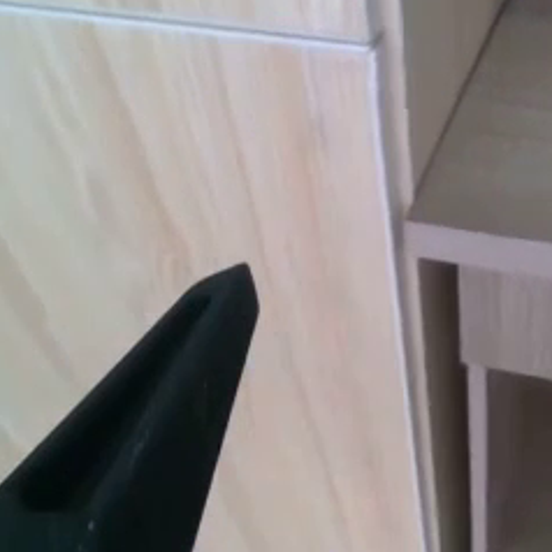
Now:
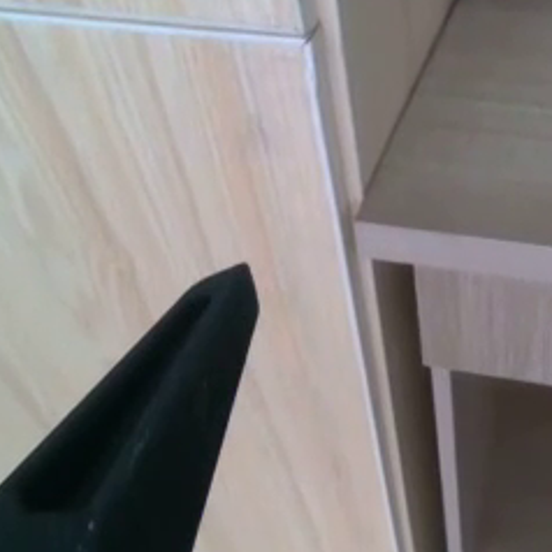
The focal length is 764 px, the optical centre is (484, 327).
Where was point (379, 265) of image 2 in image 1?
[425, 264]
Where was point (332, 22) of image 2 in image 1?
[395, 30]
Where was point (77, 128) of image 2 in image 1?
[146, 125]
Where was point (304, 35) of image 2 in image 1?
[369, 43]
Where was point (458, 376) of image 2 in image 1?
[494, 375]
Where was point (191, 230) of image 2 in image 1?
[247, 226]
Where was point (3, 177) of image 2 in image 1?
[71, 169]
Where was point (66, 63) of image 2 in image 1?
[141, 64]
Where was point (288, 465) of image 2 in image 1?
[324, 456]
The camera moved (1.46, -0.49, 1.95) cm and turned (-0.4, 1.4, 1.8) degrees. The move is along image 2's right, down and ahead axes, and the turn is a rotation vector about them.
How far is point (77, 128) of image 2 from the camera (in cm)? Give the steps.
Same point in image 1: (146, 125)
Lens distortion: too large to triangulate
Depth by eye ≈ 44.1 cm
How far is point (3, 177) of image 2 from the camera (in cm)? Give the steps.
Same point in image 1: (71, 169)
Lens distortion: too large to triangulate
Depth by eye ≈ 48.8 cm
